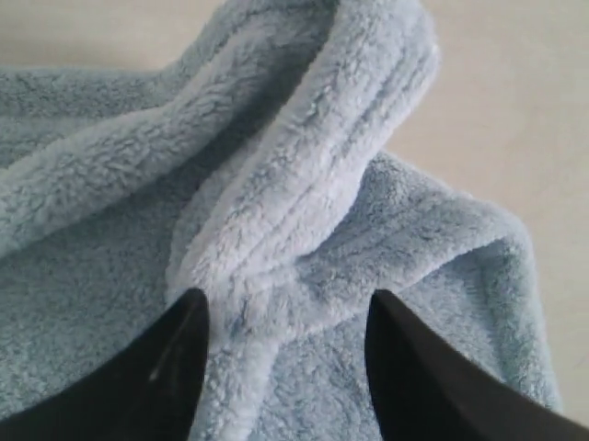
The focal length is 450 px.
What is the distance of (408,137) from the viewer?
0.600ft

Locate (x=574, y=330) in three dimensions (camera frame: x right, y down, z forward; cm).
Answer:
(11.7, 5.4, 19.0)

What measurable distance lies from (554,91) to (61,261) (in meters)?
0.208

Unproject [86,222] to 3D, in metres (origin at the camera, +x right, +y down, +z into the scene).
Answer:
(-0.072, 0.007, 0.161)

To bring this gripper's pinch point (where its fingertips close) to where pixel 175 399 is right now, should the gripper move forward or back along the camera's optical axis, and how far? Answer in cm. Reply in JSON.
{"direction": "back", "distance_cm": 3.3}

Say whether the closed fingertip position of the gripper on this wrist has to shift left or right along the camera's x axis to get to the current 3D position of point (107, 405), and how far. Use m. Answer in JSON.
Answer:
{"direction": "left", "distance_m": 0.026}

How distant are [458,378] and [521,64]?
16.1 centimetres

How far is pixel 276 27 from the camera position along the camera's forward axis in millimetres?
128

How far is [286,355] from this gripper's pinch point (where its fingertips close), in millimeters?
52

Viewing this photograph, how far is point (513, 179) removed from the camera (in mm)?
190

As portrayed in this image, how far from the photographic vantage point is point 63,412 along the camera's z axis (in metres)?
0.064

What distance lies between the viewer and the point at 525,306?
18.5 cm

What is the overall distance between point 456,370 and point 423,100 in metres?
0.128

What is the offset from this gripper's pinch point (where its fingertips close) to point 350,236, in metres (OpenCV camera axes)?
(0.021, -0.019, 0.043)

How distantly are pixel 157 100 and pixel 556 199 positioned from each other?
0.544ft

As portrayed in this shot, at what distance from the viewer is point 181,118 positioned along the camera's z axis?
133 millimetres

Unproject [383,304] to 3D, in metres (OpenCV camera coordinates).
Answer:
(0.021, 0.024, 0.107)

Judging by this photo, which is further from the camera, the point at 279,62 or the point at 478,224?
the point at 478,224

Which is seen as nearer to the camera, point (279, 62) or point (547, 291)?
point (279, 62)

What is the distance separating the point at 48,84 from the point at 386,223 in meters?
0.131

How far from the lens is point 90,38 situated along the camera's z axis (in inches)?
6.61

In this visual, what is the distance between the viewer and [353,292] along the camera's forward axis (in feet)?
0.509

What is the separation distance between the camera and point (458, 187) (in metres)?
0.185

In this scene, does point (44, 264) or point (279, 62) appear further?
point (44, 264)

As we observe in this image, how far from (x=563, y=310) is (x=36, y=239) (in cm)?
20.4
